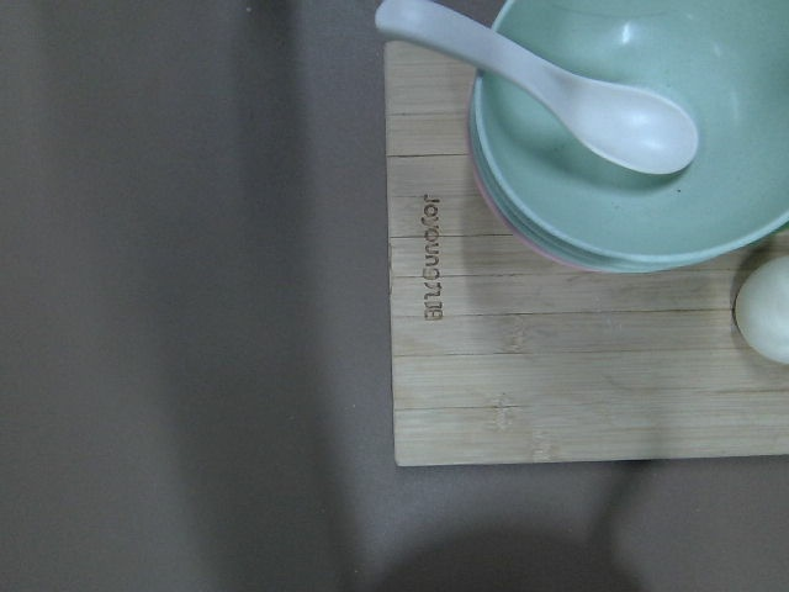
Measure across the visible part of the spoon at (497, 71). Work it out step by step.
True size: about 15.3 cm
Edges: (376, 22), (694, 153)
Size in pixels = sqrt((694 - 376)^2 + (153 - 22)^2) = 344 px
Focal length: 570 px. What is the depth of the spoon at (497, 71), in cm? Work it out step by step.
Distance from the camera = focal length * true size / size in pixels = 570 * 15.3 / 344 = 25.4 cm
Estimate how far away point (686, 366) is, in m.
0.332
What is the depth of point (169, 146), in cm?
33.1
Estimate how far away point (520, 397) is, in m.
0.332
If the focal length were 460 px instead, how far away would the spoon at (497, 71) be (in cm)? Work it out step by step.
Distance from the camera = focal length * true size / size in pixels = 460 * 15.3 / 344 = 20.5 cm
